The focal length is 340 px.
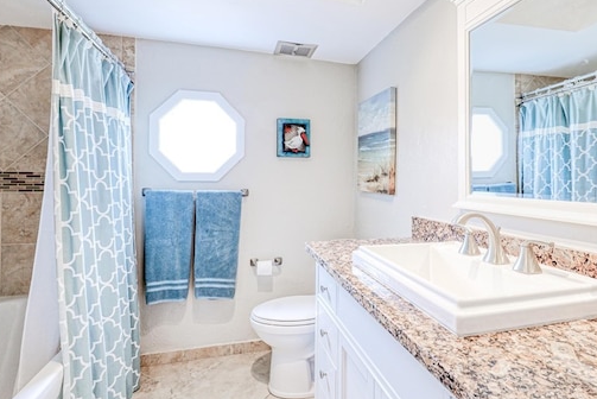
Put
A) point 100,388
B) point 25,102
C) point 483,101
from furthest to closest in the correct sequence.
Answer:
point 25,102
point 100,388
point 483,101

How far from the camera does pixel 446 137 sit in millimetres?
1468

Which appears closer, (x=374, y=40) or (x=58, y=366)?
(x=58, y=366)

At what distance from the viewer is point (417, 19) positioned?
1674 millimetres

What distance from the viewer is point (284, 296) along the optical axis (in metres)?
2.49

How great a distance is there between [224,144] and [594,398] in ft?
7.32

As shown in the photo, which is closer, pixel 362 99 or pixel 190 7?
pixel 190 7

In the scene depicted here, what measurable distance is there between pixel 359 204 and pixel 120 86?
169 cm

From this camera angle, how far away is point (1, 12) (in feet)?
6.14

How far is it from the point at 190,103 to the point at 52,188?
1.11 metres

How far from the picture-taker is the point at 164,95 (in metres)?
2.27

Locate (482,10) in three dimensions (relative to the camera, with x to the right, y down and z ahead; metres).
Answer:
(0.70, -0.72, 1.20)

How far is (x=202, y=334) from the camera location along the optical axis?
2406 millimetres

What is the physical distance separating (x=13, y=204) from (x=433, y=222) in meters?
2.34

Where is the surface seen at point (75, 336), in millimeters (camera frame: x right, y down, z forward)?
(-902, 556, 1464)

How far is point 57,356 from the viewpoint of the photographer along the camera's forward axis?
1434 millimetres

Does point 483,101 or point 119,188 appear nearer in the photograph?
point 483,101

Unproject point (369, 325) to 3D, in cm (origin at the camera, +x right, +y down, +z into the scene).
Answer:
(21, 36, 95)

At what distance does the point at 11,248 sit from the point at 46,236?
92 cm

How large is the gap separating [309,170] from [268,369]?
1376 mm

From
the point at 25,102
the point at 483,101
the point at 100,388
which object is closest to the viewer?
the point at 483,101

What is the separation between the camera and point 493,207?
3.89ft

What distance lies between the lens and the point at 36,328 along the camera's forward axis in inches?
55.3
